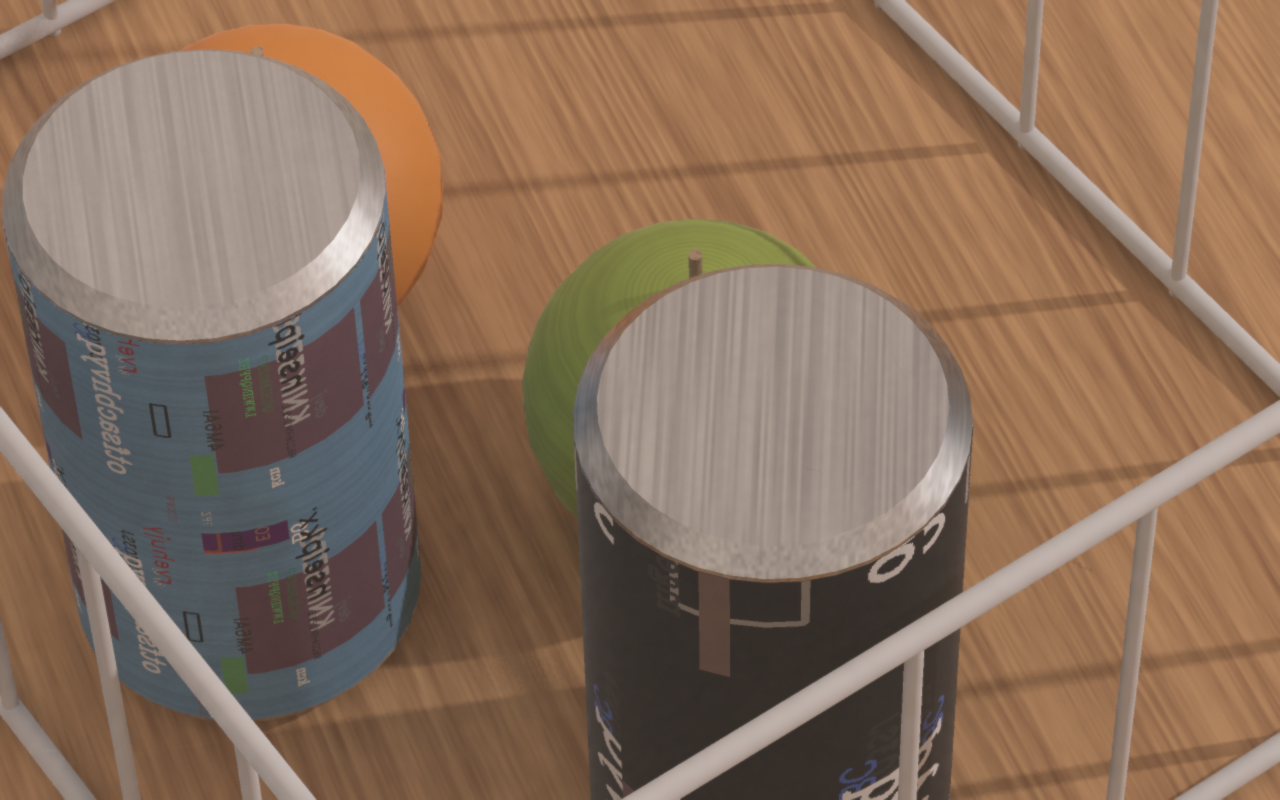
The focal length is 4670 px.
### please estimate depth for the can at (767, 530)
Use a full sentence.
From the viewpoint of this photo, the can at (767, 530) is 75.2 cm away.

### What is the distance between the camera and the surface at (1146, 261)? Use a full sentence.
The estimated depth of the surface at (1146, 261) from the camera is 93.9 cm.

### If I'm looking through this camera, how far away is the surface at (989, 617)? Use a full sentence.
From where the picture was taken, the surface at (989, 617) is about 89.0 cm away.

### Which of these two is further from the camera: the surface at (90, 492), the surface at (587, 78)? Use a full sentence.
Out of the surface at (90, 492) and the surface at (587, 78), the one further from the camera is the surface at (587, 78).

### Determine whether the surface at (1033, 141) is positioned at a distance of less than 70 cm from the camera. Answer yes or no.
No

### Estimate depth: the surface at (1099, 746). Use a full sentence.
In camera coordinates, the surface at (1099, 746) has a depth of 87.2 cm.

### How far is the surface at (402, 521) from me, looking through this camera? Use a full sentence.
In this image, the depth of the surface at (402, 521) is roughly 86.3 cm.

